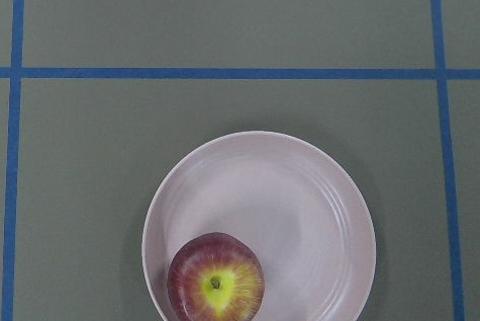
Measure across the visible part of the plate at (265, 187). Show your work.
Physical size ≈ 20.1 cm
Opposite edges: (141, 251), (375, 251)
Size in the image = 375 - 141 = 234 px
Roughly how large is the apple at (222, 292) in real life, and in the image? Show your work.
Physical size ≈ 7.3 cm
Opposite edges: (180, 249), (250, 320)
Size in the image = √((250 - 180)² + (320 - 249)²) = 100 px
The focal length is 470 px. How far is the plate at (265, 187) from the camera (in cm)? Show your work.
Distance from the camera = focal length × physical size / size in the image = 470 × 20.1 / 234 = 40.4 cm
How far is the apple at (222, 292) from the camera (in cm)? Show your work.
Distance from the camera = focal length × physical size / size in the image = 470 × 7.3 / 100 = 34.3 cm
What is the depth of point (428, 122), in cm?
44.3
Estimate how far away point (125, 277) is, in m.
0.42
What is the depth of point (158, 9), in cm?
44.7
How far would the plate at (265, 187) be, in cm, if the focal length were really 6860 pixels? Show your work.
Distance from the camera = focal length × physical size / size in the image = 6860 × 20.1 / 234 = 589.3 cm
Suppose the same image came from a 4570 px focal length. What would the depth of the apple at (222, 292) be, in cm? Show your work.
Distance from the camera = focal length × physical size / size in the image = 4570 × 7.3 / 100 = 333.6 cm
